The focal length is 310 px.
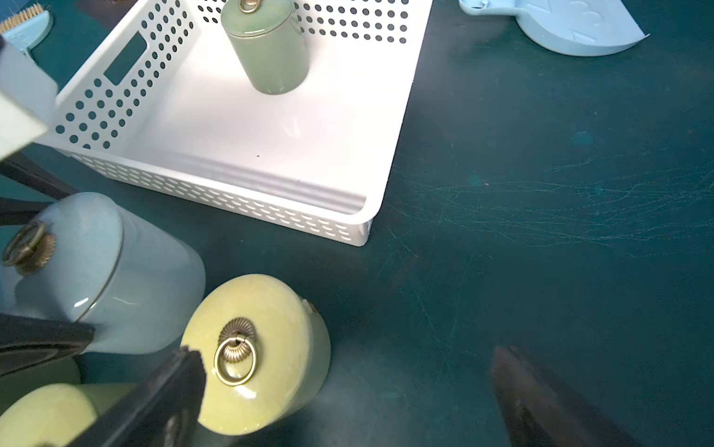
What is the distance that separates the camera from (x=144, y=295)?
0.642 feet

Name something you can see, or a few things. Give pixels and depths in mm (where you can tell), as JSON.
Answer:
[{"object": "mat", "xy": [574, 170], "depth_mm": 321}, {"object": "green canister", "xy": [268, 42], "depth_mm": 314}, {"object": "white basket", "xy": [234, 203]}]

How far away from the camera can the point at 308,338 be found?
0.202m

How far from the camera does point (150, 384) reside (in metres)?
0.076

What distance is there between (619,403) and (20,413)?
0.391 meters

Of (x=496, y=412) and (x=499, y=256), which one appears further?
(x=499, y=256)

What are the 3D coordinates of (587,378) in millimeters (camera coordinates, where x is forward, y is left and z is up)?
(256, -173, -107)

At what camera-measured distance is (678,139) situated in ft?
1.073

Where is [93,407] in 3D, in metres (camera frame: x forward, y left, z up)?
(0.184, 0.153, -0.099)

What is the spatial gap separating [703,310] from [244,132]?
0.451 metres

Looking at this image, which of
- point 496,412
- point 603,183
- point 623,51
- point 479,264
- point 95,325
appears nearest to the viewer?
point 95,325

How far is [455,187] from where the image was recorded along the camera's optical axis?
321mm

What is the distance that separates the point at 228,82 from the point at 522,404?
0.434 meters

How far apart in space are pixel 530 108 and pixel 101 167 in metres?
0.469

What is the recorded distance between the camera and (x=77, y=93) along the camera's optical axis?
0.976ft

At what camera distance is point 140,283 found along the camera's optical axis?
19.0cm

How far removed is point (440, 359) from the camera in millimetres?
266

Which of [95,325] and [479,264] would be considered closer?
[95,325]
